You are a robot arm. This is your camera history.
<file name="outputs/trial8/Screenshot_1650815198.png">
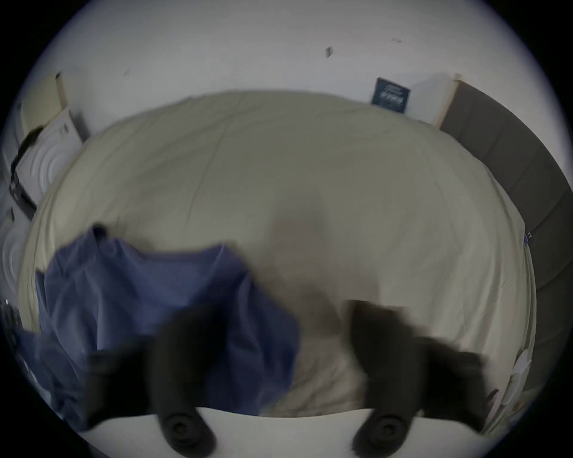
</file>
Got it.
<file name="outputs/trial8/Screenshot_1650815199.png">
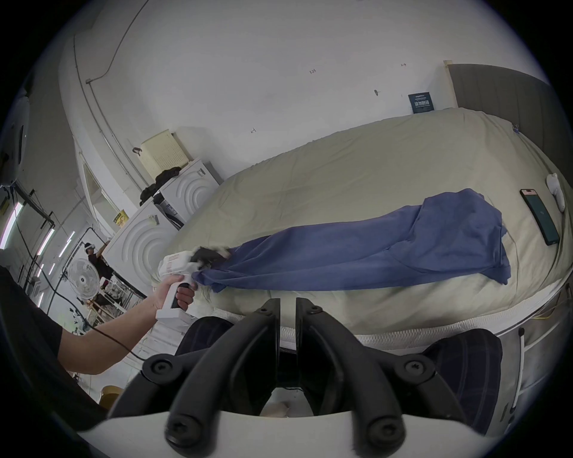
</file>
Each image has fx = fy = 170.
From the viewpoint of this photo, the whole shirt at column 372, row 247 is 0.263 metres away.
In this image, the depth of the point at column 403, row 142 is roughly 0.483 metres.
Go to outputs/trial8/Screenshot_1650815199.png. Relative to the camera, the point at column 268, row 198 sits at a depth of 0.656 metres.
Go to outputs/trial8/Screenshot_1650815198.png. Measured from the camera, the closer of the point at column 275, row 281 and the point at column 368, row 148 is the point at column 275, row 281.
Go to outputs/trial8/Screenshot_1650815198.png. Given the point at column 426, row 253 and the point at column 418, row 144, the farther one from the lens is the point at column 418, row 144.
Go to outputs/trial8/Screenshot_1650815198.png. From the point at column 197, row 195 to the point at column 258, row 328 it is 0.137 metres.
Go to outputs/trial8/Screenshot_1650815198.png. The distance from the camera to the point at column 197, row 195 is 0.156 metres.
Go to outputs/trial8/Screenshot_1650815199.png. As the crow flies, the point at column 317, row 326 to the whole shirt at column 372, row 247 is 0.232 metres.
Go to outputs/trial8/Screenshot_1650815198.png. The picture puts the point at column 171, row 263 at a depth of 0.107 metres.
